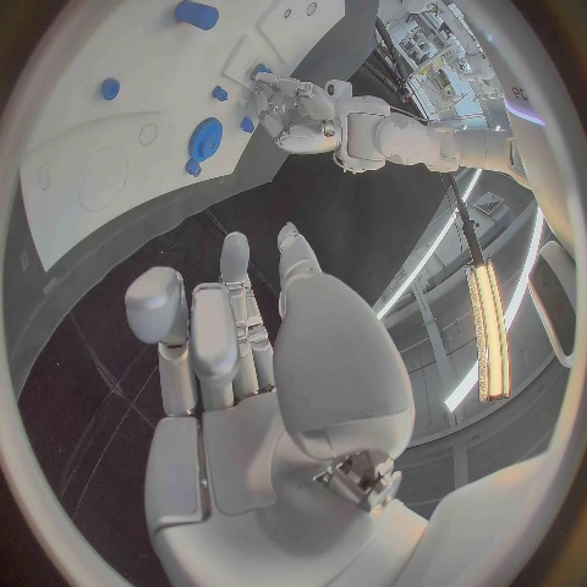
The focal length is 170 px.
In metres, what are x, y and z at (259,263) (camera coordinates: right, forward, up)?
(-0.165, 0.945, 0.137)

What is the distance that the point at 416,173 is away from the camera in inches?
36.23

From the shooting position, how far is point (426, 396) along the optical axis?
1.792 meters

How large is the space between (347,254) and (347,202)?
0.297 m

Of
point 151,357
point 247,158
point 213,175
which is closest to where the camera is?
point 213,175

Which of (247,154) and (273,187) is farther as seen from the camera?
(273,187)

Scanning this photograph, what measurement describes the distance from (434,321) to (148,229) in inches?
113.54

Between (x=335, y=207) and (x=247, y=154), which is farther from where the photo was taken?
(x=335, y=207)

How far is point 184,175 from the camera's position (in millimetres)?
221

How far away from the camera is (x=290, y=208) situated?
0.965 m

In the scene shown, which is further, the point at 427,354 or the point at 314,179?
the point at 427,354

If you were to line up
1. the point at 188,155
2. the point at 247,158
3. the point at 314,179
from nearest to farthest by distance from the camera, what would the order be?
the point at 188,155 → the point at 247,158 → the point at 314,179

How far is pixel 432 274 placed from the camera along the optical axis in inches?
100.11

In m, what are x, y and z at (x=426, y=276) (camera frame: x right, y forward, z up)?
(2.736, 2.601, 0.253)

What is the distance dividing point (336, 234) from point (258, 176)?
2.182 feet

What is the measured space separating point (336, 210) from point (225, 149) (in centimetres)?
88.3

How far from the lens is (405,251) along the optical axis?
3.773ft

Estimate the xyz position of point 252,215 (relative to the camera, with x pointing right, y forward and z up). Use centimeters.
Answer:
(-21.2, 92.7, 36.7)

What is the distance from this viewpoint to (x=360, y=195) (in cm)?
97.9

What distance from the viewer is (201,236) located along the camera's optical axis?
71.5 centimetres

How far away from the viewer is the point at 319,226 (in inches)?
40.70

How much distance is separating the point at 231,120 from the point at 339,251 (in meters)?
1.002

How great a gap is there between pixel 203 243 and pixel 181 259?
0.128 metres
